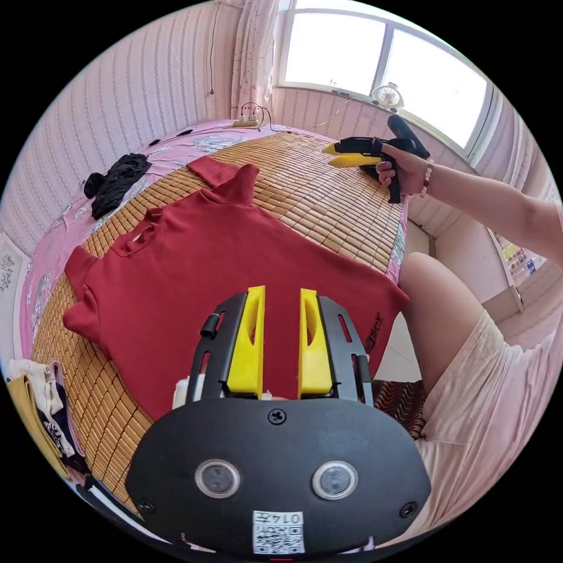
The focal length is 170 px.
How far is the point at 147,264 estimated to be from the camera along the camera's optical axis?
0.267m

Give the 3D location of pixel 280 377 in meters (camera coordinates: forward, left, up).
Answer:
(0.213, 0.006, -0.127)

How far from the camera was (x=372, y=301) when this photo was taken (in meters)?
0.276

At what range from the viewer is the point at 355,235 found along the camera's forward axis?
0.364m

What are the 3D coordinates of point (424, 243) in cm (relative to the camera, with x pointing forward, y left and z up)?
(120.5, -134.6, 42.4)

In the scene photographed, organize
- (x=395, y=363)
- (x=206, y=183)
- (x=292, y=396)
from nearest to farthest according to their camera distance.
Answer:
(x=292, y=396) → (x=206, y=183) → (x=395, y=363)

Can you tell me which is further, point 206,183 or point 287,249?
point 206,183

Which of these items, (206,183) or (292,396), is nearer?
(292,396)

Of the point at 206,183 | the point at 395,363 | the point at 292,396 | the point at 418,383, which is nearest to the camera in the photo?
the point at 292,396

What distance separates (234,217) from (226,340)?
1.095ft

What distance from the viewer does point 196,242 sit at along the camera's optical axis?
1.002ft

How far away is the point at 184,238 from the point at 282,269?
0.225m

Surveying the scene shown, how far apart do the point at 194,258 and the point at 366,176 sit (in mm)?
712

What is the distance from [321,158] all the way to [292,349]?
30.46 inches

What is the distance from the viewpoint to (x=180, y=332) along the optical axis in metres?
0.224

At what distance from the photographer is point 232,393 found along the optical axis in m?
0.061

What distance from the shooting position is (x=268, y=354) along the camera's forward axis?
22.6cm

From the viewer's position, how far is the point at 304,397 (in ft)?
0.200

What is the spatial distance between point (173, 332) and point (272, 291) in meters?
0.176

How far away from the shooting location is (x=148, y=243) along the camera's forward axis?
295 millimetres

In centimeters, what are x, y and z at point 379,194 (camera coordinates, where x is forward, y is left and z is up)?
(49.2, -34.8, 33.9)

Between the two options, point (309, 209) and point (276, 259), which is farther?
point (309, 209)
